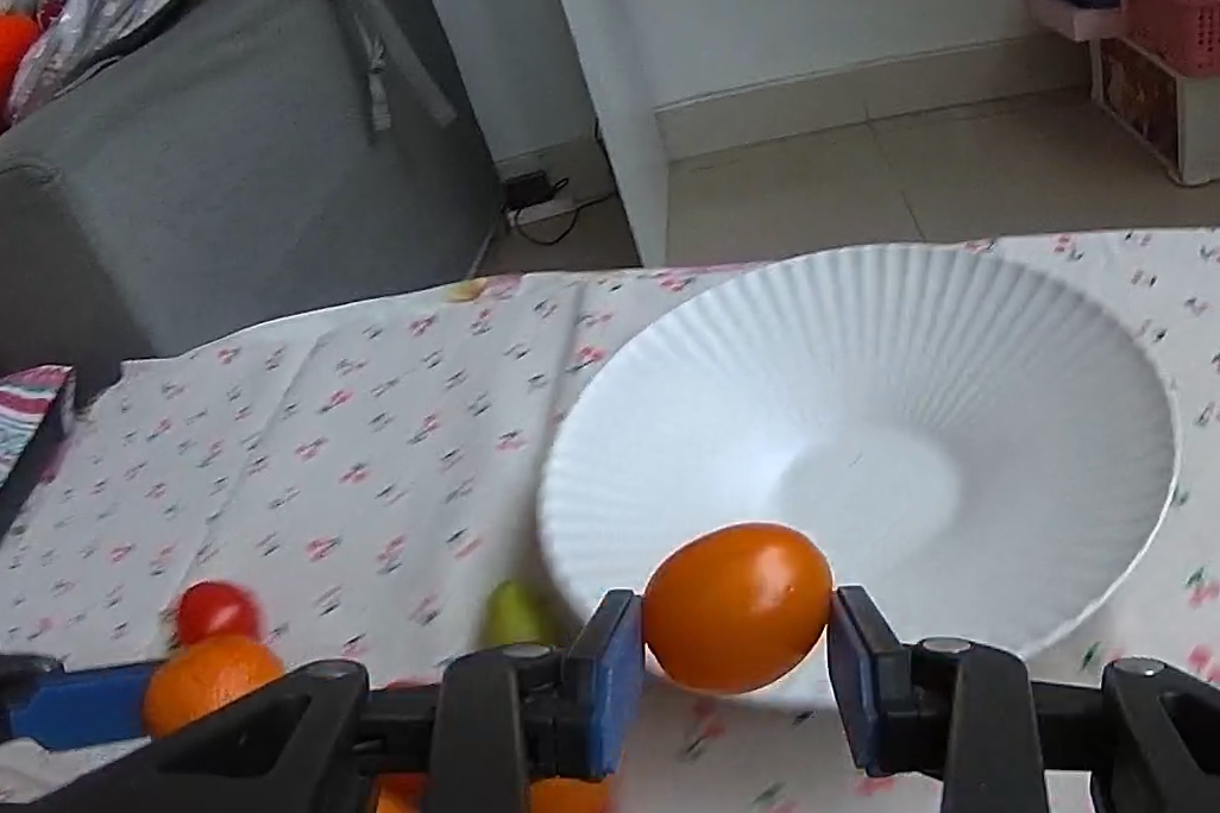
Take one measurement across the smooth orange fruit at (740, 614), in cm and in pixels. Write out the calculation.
Real span ~ 2.8 cm
Opposite edges: (707, 532), (770, 686)
Apparent span = sqrt((770 - 707)**2 + (686 - 532)**2) = 166 px
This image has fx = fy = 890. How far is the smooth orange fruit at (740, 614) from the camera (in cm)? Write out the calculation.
Depth = focal length * real span / apparent span = 890 * 2.8 / 166 = 15.0 cm
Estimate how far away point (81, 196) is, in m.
0.459
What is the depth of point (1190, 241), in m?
0.383
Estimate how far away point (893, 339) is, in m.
0.347
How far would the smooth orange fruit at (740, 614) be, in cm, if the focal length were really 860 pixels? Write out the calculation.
Depth = focal length * real span / apparent span = 860 * 2.8 / 166 = 14.5 cm
